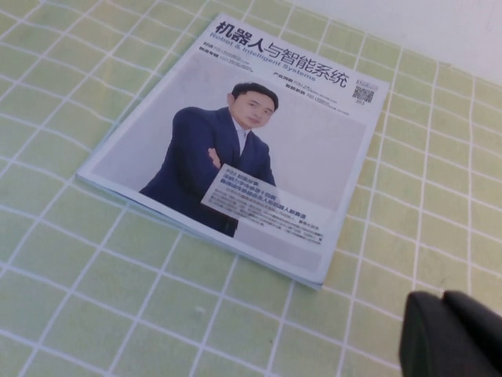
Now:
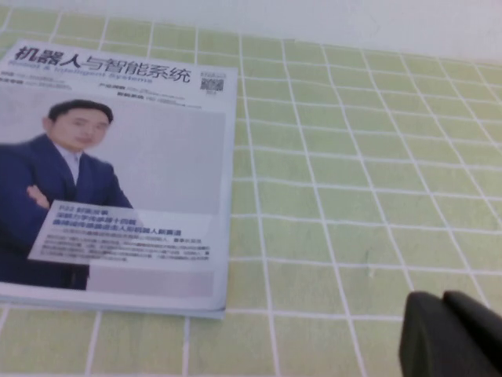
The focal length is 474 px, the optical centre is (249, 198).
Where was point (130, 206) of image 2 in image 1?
[274, 184]
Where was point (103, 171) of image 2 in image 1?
[261, 150]
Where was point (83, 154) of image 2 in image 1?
[250, 132]
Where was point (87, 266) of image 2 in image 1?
[237, 221]
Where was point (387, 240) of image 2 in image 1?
[464, 275]
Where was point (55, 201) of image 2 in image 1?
[224, 164]
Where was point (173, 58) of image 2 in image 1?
[337, 60]
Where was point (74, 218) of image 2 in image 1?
[234, 182]
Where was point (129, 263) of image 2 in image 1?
[265, 228]
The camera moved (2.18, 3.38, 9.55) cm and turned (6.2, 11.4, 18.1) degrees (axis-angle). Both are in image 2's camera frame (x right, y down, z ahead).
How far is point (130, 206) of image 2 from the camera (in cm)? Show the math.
In image 1: (274, 184)
Lens distortion: small
With the camera's turn undone = (274, 184) rotated by (-6.2, -11.4, -18.1) degrees = (183, 243)
Parallax in x = 183 − 130 = 53 px
Pixels from centre = 183 − 249 = -66 px
Depth = (focal length × move right − pixels from centre × move ahead) / parallax = (474 × 2.18 − (-66) × 9.55) / 53 = (1033.32 − (-630.3)) / 53 = 1663.62 / 53 = 31.4 cm
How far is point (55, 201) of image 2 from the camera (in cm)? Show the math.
In image 1: (224, 164)
Lens distortion: small
With the camera's turn undone = (224, 164) rotated by (-6.2, -11.4, -18.1) degrees = (127, 239)
Parallax in x = 127 − 55 = 72 px
Pixels from centre = 127 − 249 = -122 px
Depth = (focal length × move right − pixels from centre × move ahead) / parallax = (474 × 2.18 − (-122) × 9.55) / 72 = (1033.32 − (-1165.1)) / 72 = 2198.42 / 72 = 30.5 cm
